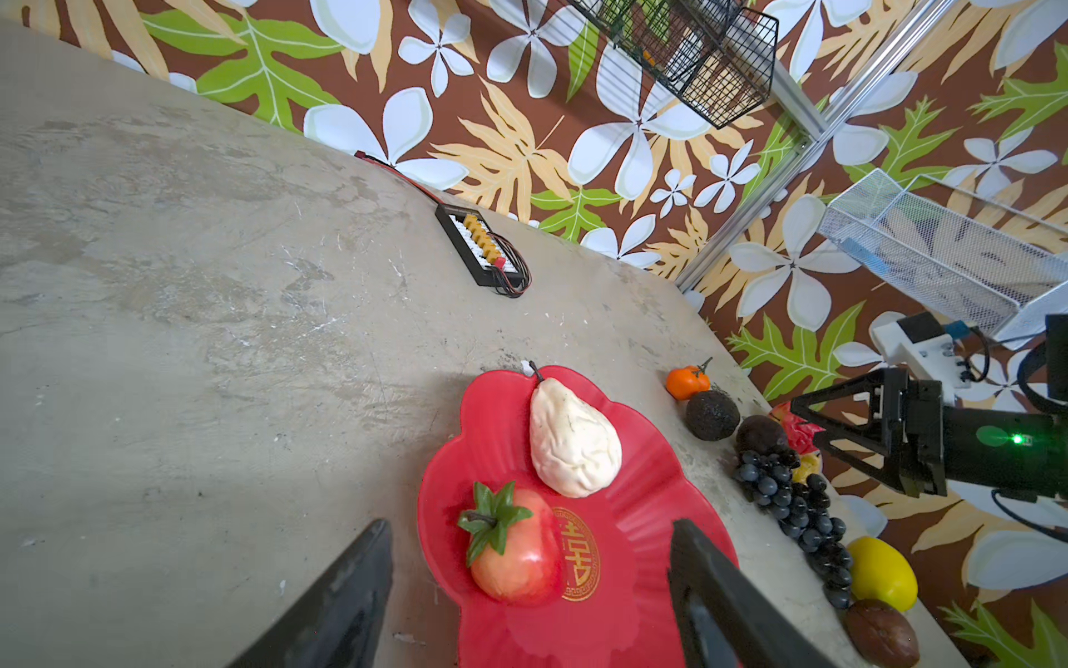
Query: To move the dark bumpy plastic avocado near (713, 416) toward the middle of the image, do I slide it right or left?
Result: left
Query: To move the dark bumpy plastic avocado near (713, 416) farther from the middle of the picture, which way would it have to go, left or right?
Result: right
